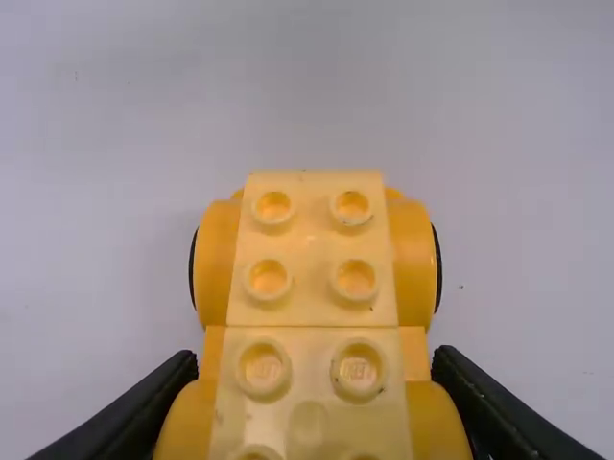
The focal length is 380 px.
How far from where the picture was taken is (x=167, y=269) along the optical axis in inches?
4.66

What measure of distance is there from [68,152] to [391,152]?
0.125 metres

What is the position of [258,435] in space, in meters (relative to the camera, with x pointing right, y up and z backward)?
(-0.009, -0.034, -0.062)

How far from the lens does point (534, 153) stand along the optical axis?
0.140m

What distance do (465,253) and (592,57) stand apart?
0.126 metres

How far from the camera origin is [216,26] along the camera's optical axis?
18.6 centimetres

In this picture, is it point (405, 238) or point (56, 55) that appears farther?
point (56, 55)

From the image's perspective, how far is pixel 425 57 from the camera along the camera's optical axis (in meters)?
0.170

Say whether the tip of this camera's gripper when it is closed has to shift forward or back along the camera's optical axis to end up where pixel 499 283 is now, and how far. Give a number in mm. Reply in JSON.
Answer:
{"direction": "forward", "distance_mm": 20}

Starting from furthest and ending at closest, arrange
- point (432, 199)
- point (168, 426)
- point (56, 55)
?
point (56, 55), point (432, 199), point (168, 426)

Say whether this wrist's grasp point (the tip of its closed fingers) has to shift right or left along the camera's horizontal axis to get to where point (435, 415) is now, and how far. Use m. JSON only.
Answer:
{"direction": "right", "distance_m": 0.021}

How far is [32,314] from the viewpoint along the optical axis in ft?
0.365

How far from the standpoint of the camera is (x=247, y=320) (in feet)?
0.238

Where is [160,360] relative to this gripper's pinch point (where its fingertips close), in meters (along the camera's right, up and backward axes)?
(-0.044, -0.001, -0.009)

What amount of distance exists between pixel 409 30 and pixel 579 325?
5.87 inches

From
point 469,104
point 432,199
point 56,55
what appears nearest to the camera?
point 432,199

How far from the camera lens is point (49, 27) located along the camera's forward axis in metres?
0.188

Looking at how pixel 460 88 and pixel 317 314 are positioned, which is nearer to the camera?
pixel 317 314

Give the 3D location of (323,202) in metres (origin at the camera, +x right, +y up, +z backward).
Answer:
(0.002, 0.007, -0.083)

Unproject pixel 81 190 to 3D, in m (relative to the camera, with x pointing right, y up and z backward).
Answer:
(-0.085, 0.016, -0.135)

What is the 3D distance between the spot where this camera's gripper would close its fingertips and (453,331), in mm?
41

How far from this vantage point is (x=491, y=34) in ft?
0.586

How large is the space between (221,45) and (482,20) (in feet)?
0.423

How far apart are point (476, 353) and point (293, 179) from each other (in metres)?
0.070

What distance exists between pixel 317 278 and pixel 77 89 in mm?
155

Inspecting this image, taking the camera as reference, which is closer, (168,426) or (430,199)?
(168,426)

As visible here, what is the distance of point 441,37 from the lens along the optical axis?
0.584 feet
